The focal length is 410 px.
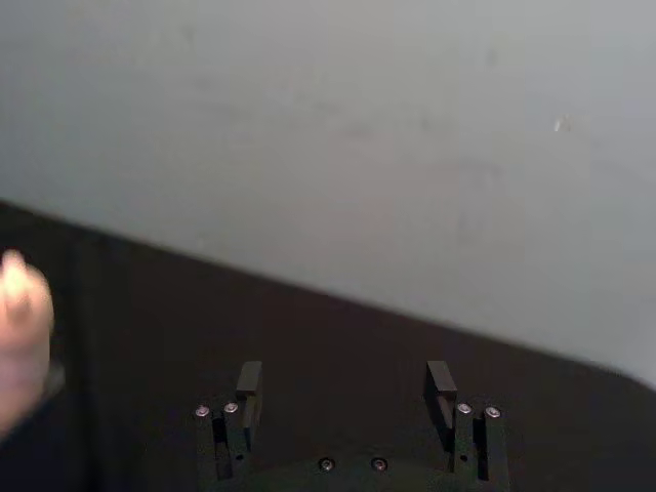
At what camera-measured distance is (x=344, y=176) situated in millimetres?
369

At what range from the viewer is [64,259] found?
1.250ft

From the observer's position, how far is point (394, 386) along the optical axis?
0.319m

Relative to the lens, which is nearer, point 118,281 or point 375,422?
point 375,422

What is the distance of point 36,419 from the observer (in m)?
0.245

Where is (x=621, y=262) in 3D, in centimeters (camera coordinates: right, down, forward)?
(26.1, 1.5, 35.2)

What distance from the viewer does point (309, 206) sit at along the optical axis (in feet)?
1.275

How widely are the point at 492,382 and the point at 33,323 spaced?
0.335 meters

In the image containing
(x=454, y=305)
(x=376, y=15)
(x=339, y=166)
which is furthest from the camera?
(x=454, y=305)

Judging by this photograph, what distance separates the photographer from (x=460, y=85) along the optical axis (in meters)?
0.318

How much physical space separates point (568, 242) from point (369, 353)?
201mm

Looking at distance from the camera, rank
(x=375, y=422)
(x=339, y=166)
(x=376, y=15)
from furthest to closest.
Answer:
(x=339, y=166)
(x=376, y=15)
(x=375, y=422)

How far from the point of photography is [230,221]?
414 millimetres

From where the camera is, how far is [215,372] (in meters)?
0.299

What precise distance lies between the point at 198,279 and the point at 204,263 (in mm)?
29

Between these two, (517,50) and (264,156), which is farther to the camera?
(264,156)

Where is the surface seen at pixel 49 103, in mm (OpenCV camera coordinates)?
(-276, -144, 400)

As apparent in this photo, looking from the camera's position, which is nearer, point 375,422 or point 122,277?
point 375,422

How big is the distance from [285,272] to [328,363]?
127mm

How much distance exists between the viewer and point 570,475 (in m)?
0.280

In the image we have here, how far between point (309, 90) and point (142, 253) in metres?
0.234

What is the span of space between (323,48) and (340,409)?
282 millimetres

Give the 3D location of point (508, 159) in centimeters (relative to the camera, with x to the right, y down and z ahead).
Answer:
(15.2, -7.2, 33.4)
